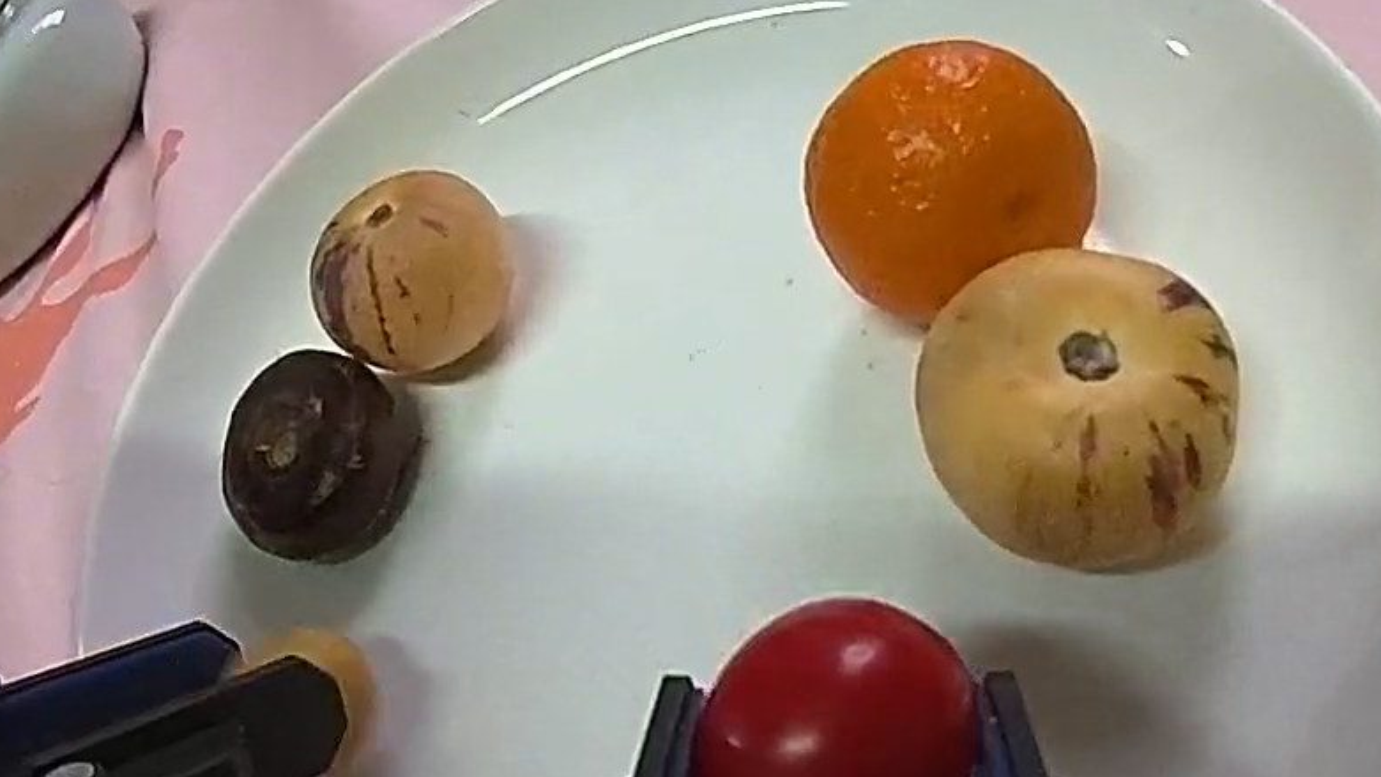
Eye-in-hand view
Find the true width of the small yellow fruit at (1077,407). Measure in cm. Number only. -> 4.5
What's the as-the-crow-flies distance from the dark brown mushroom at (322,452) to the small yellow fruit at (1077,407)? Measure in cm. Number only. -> 13.8
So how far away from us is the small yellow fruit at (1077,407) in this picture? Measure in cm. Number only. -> 14.0
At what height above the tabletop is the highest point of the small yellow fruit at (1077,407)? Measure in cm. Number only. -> 3.4
